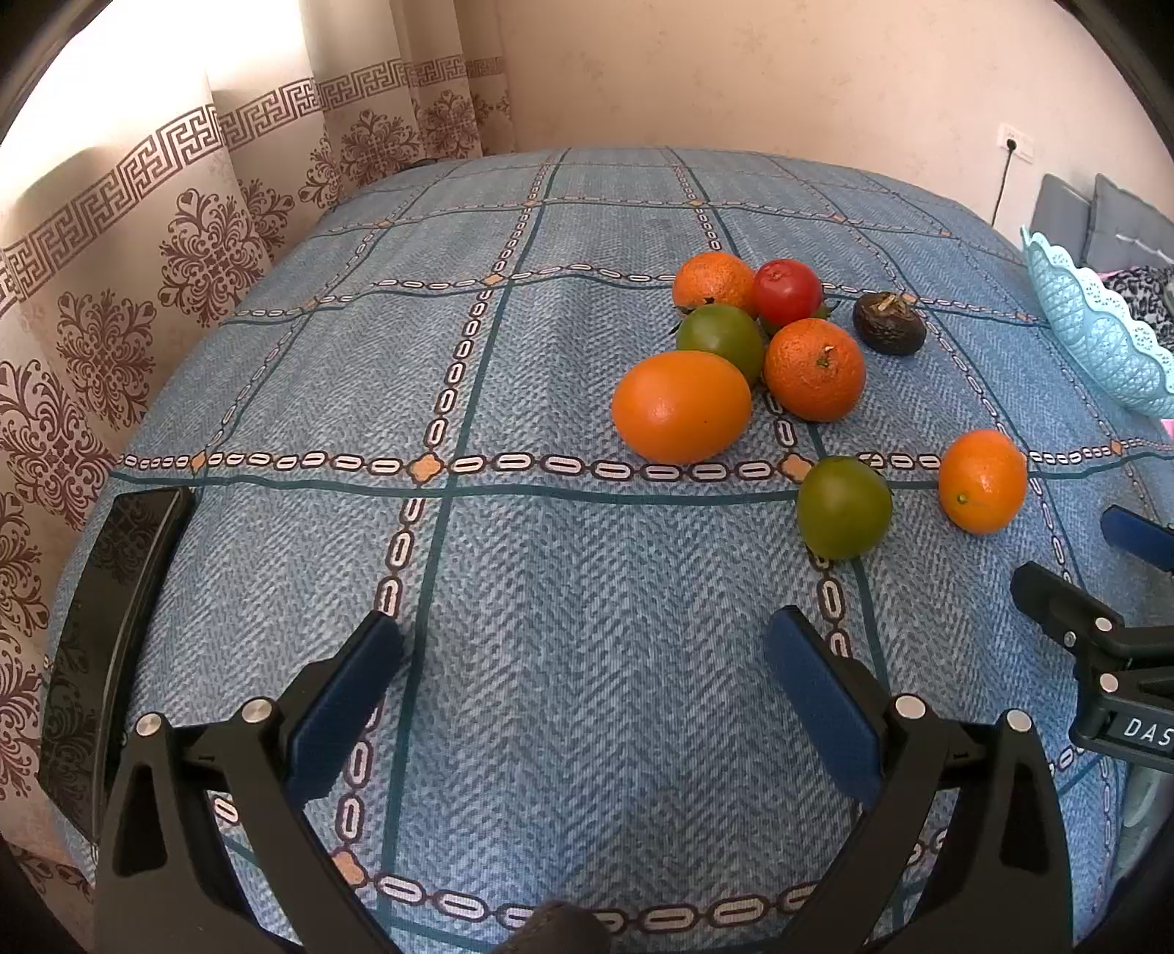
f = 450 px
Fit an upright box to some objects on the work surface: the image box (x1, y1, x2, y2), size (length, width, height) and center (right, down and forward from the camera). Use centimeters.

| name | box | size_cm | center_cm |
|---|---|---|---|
| green round fruit | [797, 456, 892, 561] | [2.8, 2.2, 2.4] | [7.2, 1.2, 11.5] |
| orange fruit | [611, 350, 751, 465] | [4.3, 2.5, 2.8] | [2.9, -1.8, 13.7] |

